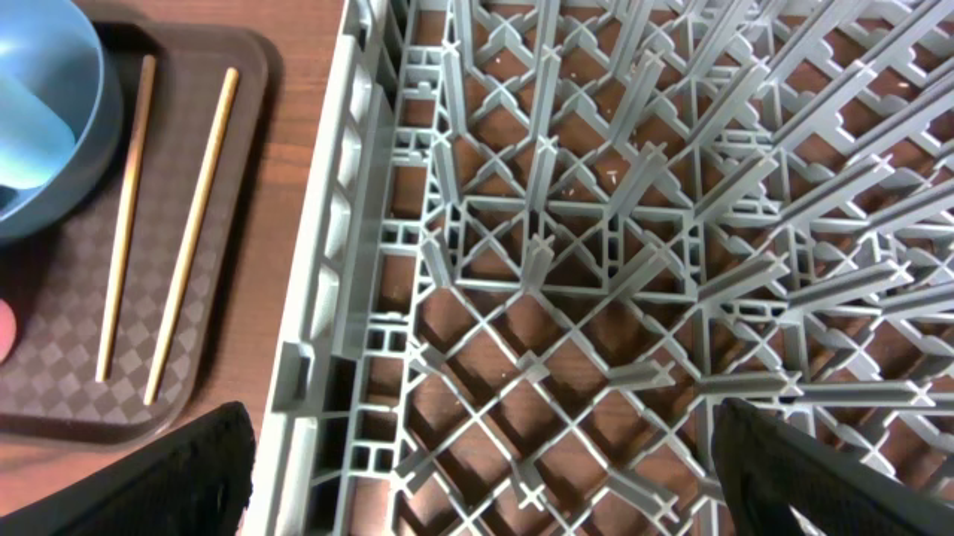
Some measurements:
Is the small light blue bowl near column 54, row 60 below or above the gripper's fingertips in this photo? above
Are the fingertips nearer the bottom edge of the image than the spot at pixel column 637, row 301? yes
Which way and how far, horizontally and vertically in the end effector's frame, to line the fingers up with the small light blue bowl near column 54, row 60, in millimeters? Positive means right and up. [-311, 62]
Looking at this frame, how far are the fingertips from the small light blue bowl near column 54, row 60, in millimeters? 444
